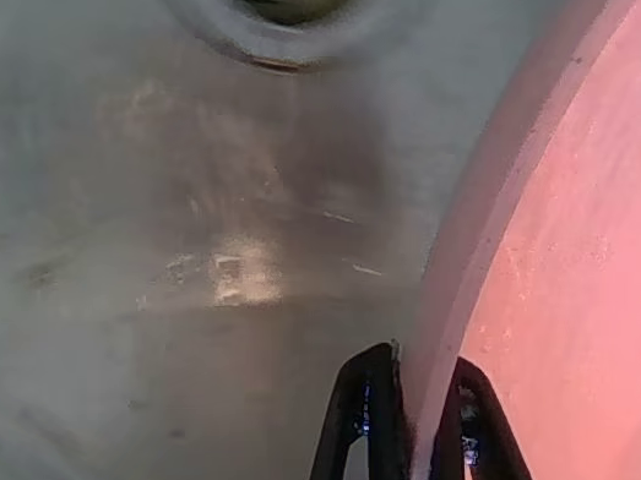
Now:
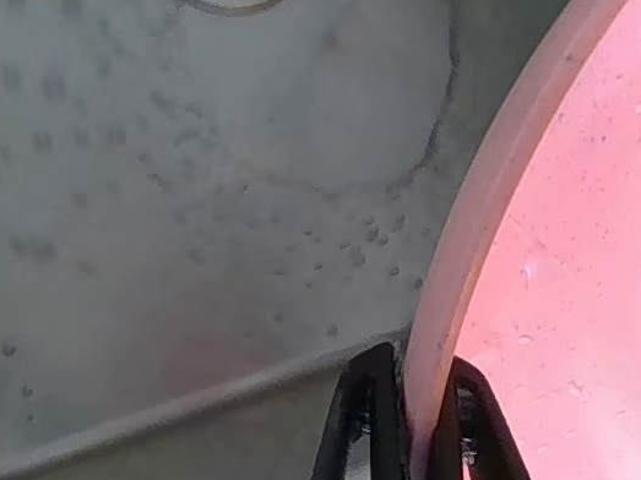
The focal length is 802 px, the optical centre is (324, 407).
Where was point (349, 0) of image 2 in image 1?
[479, 60]
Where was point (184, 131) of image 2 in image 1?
[201, 212]
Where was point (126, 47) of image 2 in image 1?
[149, 75]
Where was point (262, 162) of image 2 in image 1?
[296, 269]
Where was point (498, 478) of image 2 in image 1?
on the gripper
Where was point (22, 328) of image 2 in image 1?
out of view
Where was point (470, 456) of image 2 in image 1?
on the gripper
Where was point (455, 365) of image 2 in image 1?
on the gripper
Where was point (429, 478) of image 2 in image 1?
on the gripper
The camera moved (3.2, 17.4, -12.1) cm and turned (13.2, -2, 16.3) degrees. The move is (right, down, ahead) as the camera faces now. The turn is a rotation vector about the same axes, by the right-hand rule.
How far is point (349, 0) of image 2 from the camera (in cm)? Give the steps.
Match in image 1: (479, 60)
Lens distortion: small
With the camera's turn undone = (479, 60) rotated by (-13.2, 2, -16.3) degrees = (424, 229)
Parallax in y = 229 − 0 = 229 px
Pixels from centre = 229 − 407 = -178 px
Depth = (focal length × move down − pixels from centre × move ahead) / parallax = (802 × 17.4 − (-178) × (-12.1)) / 229 = (13954.8 − 2153.8) / 229 = 11801 / 229 = 51.5 cm
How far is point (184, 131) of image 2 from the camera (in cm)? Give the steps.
Match in image 1: (201, 212)
Lens distortion: small
With the camera's turn undone = (201, 212) rotated by (-13.2, 2, -16.3) degrees = (209, 435)
Parallax in y = 435 − 131 = 304 px
Pixels from centre = 435 − 407 = 28 px
Depth = (focal length × move down − pixels from centre × move ahead) / parallax = (802 × 17.4 − 28 × (-12.1)) / 304 = (13954.8 − (-338.8)) / 304 = 14293.6 / 304 = 47.0 cm
